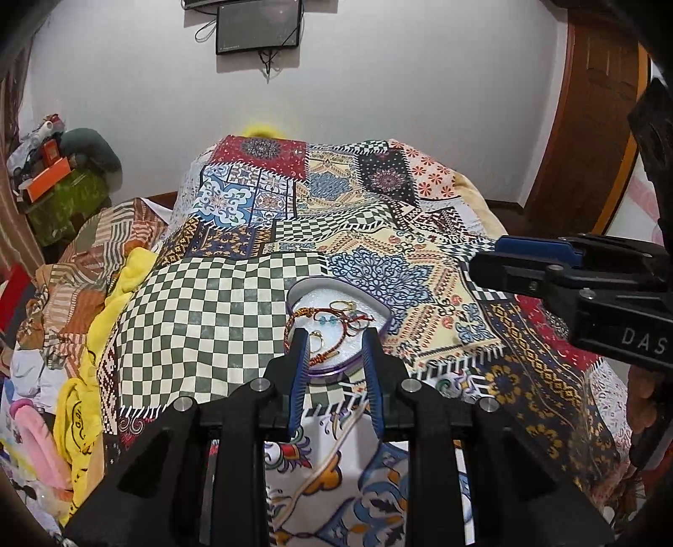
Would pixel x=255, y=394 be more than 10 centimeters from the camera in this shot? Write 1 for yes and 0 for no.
0
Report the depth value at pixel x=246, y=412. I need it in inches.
2.6 inches
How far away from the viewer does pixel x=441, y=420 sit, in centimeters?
6.1 centimeters
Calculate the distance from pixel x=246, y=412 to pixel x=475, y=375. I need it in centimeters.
20.5 centimeters
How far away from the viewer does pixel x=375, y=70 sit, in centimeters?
104.6 centimeters
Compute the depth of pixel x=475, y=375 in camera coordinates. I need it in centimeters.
19.5 centimeters
